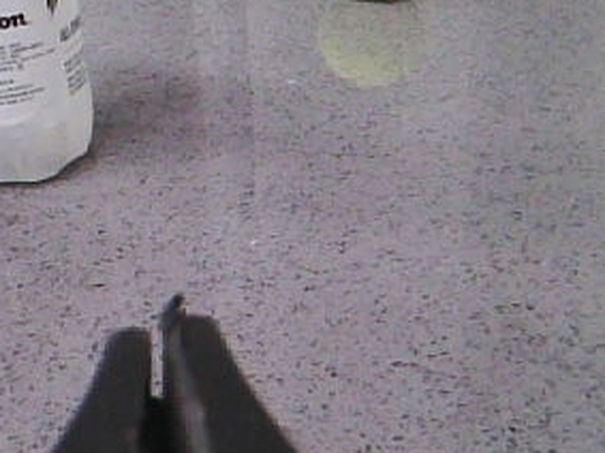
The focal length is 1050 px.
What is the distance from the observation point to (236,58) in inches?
23.00

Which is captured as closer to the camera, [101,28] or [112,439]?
[112,439]

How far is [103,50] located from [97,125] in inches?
3.52

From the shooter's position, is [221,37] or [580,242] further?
[221,37]

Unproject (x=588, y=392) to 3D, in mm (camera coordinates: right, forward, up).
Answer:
(93, 378, -54)

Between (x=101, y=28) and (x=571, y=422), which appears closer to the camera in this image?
(x=571, y=422)

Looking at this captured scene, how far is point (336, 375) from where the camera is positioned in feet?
1.250

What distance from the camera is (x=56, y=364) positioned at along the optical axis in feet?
1.253

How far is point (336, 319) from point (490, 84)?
0.204m

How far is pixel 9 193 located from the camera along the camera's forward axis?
1.553 feet

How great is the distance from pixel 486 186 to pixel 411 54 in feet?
0.437

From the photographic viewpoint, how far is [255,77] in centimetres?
56.4

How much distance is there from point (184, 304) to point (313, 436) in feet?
0.262

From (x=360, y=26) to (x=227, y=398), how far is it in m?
0.537

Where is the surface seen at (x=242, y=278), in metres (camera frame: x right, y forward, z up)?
(-0.024, 0.424, -0.021)

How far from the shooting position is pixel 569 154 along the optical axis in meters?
0.500

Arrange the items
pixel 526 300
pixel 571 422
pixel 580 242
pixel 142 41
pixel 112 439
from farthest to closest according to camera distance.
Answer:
pixel 142 41 → pixel 580 242 → pixel 526 300 → pixel 571 422 → pixel 112 439

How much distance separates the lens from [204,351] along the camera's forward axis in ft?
0.351

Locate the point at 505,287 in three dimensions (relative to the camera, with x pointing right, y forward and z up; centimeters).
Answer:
(7.6, 42.2, -2.2)

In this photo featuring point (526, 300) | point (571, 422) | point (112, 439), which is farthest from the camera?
point (526, 300)

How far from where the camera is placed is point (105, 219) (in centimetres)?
45.8

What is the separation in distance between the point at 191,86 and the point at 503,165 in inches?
6.62

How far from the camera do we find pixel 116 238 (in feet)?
1.463
